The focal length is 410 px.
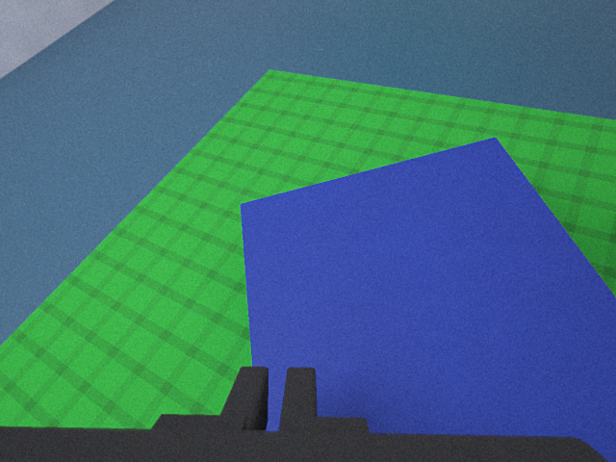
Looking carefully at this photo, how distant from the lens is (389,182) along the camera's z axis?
8.83 inches

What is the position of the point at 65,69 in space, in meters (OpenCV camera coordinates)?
(-0.299, -0.199, 0.501)

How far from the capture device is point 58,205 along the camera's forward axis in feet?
1.106

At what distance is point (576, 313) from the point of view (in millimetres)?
162

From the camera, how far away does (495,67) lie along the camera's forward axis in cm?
33.4

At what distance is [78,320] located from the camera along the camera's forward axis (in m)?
0.258

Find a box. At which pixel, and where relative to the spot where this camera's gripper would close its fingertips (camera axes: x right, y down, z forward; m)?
[433,302], offset (0.065, -0.025, 0.037)

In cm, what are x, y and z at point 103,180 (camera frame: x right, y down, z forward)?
(-17.5, -4.3, 34.6)

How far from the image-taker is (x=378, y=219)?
0.688ft

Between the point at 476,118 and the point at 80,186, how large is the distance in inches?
12.85

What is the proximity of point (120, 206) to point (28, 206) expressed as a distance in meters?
0.093

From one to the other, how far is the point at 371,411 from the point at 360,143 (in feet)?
0.673

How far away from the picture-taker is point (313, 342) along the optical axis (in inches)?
6.93

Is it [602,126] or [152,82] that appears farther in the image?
[152,82]

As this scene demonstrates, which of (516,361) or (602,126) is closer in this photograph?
(516,361)

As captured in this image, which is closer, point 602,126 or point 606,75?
point 602,126

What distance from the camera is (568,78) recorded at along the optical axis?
1.013 feet

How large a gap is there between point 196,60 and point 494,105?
12.34 inches
